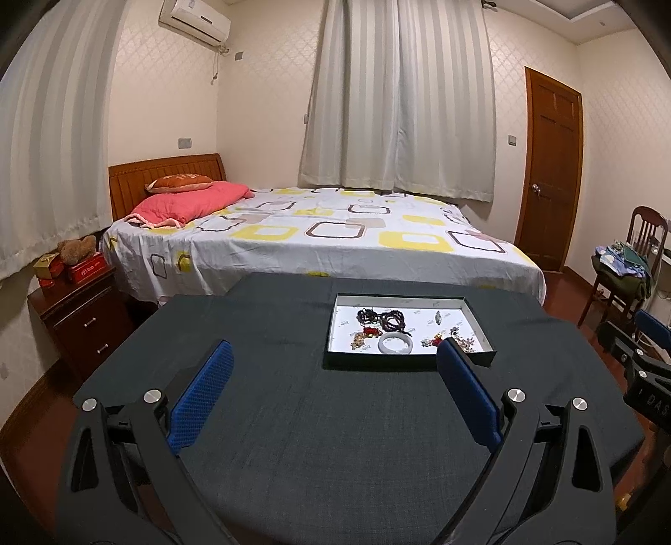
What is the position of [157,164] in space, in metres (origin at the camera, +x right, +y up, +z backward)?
(-1.240, 0.741, -1.365)

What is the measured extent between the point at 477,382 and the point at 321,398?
35.1 centimetres

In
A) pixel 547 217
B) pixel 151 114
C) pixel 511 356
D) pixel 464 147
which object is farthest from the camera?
pixel 547 217

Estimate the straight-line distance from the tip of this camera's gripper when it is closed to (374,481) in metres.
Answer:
0.261

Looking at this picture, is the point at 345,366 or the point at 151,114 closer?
the point at 345,366

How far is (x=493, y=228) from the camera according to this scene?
2068mm

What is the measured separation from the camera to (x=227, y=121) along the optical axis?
2000 mm

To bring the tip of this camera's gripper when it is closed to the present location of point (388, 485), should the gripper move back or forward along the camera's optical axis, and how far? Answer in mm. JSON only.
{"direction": "forward", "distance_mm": 106}

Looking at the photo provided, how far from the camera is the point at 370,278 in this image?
2.633 feet

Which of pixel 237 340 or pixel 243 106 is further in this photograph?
pixel 243 106

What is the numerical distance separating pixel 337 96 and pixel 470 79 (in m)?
1.166

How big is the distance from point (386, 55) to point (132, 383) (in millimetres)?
2447

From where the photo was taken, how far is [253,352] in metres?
0.465

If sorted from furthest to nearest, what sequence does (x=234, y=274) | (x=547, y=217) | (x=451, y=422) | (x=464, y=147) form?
(x=547, y=217) → (x=464, y=147) → (x=234, y=274) → (x=451, y=422)

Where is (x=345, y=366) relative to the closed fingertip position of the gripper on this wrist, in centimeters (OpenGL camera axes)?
(1.7, -13.6, -31.1)

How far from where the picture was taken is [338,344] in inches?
19.52

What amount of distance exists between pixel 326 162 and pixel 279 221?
1.116 meters

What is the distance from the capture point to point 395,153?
1.903 meters

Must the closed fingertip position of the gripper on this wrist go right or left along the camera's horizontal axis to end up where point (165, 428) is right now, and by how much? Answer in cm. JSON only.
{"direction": "left", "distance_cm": 5.3}

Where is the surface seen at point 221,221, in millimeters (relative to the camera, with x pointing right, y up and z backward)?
(-547, 235, -1139)

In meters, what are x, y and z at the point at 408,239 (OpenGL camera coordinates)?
(0.259, 0.114, -0.894)

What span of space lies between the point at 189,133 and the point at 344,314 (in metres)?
2.088

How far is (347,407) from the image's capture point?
0.359m

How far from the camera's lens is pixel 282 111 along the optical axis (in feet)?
6.345

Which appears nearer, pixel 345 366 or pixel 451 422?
pixel 451 422

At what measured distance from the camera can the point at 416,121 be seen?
1.738 metres

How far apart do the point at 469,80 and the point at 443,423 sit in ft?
7.833
